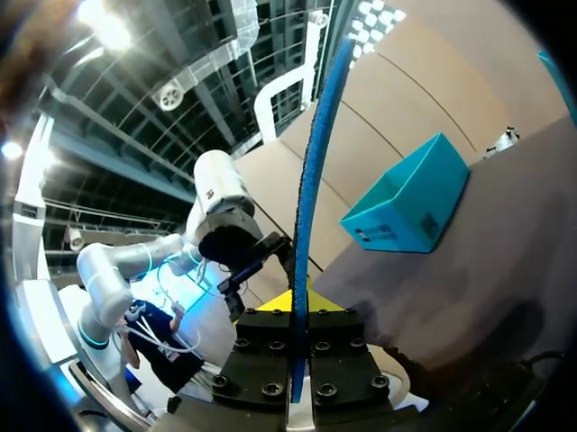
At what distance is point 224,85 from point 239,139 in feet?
7.894

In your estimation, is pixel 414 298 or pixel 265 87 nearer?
pixel 414 298

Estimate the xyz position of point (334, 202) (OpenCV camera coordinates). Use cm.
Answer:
(34.4, -18.9, 190.9)

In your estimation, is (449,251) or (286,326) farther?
(449,251)

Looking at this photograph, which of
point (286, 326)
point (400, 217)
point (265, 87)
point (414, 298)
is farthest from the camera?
point (265, 87)

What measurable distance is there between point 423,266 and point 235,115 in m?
5.910

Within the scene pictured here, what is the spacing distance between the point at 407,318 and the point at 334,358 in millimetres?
260

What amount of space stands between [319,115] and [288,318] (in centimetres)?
8.9

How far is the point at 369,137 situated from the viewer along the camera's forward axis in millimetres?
1751

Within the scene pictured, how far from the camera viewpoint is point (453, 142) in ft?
4.649

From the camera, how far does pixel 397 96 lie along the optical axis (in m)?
1.491

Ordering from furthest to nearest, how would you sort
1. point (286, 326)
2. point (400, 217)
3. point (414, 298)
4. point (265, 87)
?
point (265, 87) > point (400, 217) > point (414, 298) > point (286, 326)

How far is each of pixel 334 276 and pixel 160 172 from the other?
19.050 ft

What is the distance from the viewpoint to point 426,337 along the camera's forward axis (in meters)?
0.176

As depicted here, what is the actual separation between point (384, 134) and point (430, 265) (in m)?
1.828

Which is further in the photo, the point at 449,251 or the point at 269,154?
the point at 269,154

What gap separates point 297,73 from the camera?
397.0 cm

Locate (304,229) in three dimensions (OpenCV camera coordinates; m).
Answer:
(0.001, 0.004, 0.084)

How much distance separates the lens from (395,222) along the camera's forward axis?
14.26 inches

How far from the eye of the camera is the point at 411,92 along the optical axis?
1410 mm

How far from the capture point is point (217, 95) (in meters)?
3.613

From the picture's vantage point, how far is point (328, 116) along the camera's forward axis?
6.8cm

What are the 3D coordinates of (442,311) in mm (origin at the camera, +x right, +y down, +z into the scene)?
(197, 126, 188)
